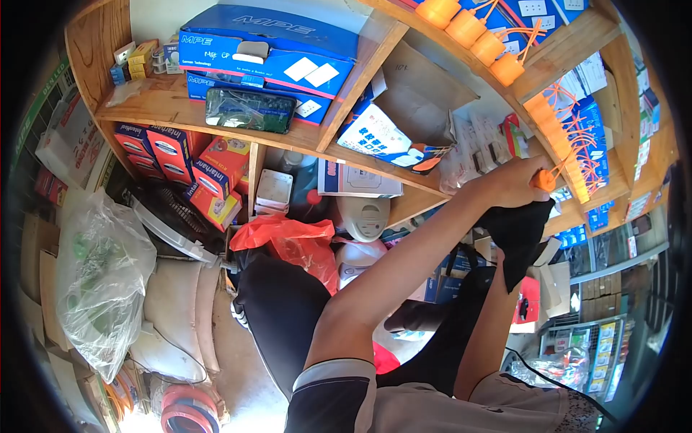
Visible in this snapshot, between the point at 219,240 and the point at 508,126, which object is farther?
the point at 219,240

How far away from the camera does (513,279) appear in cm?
27.6

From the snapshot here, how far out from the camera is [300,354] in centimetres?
22.1

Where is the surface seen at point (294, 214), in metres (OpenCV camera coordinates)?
(-0.181, -0.008, 0.740)

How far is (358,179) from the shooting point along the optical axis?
0.595 meters

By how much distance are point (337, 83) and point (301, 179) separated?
46.6 cm

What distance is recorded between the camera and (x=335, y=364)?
17.1 centimetres

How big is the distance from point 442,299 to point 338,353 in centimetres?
58.9

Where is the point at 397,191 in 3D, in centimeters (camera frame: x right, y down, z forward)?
(14.1, -7.3, 60.8)

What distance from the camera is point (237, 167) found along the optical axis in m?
0.565

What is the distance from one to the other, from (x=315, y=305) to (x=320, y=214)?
0.519m

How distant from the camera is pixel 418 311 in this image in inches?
29.31

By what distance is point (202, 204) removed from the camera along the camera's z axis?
1.931 feet

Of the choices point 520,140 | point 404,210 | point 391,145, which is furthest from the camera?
point 404,210

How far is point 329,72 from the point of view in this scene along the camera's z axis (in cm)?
29.1

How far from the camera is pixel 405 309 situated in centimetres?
82.9

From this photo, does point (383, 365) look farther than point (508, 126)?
Yes

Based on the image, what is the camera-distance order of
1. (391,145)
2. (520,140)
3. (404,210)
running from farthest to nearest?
(404,210), (520,140), (391,145)

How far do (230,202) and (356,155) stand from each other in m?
0.428

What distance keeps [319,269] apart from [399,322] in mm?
410

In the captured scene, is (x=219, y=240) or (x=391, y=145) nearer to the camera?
(x=391, y=145)

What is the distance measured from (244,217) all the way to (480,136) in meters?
0.778

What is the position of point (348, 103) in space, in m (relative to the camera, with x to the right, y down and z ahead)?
(0.001, -0.164, 0.294)
